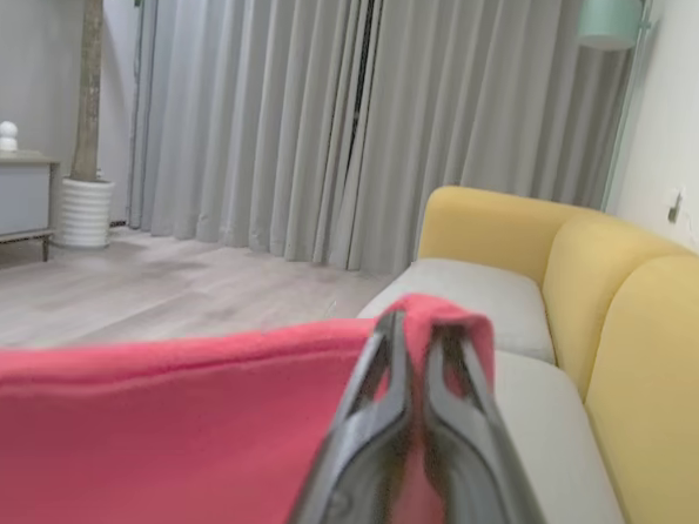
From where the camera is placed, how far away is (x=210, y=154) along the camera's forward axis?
3.756m

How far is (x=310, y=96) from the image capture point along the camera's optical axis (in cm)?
356.2

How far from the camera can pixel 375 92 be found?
11.380ft

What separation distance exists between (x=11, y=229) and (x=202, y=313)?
36.62 inches

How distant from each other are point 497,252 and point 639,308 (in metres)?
1.458

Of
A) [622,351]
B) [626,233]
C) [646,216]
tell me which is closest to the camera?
[622,351]

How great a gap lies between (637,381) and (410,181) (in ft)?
8.537

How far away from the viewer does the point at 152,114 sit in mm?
3801

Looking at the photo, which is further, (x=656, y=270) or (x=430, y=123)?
(x=430, y=123)

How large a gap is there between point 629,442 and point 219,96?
3306mm

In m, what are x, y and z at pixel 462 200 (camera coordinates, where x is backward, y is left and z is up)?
(-2.613, -0.516, 0.281)

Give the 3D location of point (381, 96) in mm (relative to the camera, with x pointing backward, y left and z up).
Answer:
(-3465, -194, 977)

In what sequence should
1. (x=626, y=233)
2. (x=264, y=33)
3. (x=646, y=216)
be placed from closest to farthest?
(x=626, y=233) < (x=646, y=216) < (x=264, y=33)

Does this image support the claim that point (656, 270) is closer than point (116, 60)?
Yes

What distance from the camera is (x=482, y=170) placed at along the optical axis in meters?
3.376

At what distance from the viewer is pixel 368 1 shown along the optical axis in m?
3.409

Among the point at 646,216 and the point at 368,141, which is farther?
the point at 368,141

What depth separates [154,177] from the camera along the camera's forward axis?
12.625 ft

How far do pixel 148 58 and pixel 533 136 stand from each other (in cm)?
240.0

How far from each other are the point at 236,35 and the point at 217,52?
6.08 inches

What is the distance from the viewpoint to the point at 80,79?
3.369 m

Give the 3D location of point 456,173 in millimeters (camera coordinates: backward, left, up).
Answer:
(-3419, -639, 528)

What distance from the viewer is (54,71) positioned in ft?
10.459
